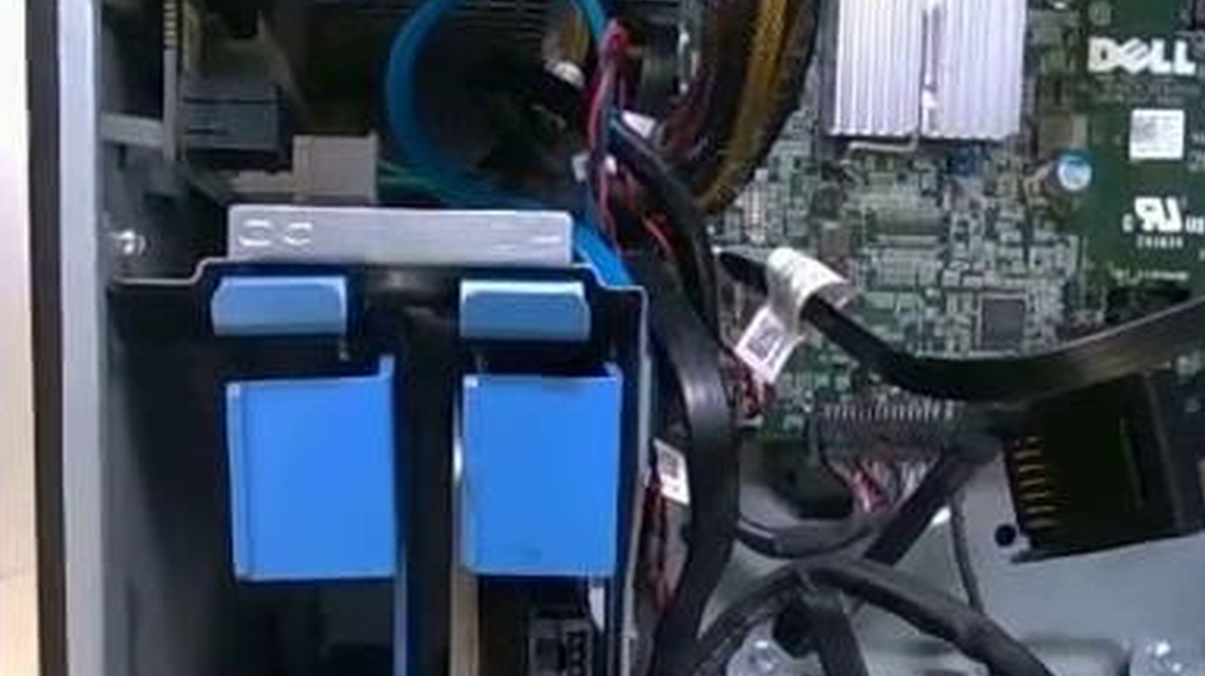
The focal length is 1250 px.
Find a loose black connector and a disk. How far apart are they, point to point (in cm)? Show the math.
Loose black connector: pixel (1105, 466), depth: about 10.2 cm
Disk: pixel (542, 479), depth: about 16.2 cm
Offset across the image: about 4.4 cm
Depth offset = 16.2 - 10.2 = 6.0 cm
Total distance = sqrt(offset across the image^2 + depth offset^2) = sqrt(4.4^2 + 6.0^2) = 7.4 cm
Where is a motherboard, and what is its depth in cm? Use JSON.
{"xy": [1058, 168], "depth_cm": 29.0}
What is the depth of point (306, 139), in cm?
20.3
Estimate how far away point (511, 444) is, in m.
0.161
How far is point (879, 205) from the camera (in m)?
0.293
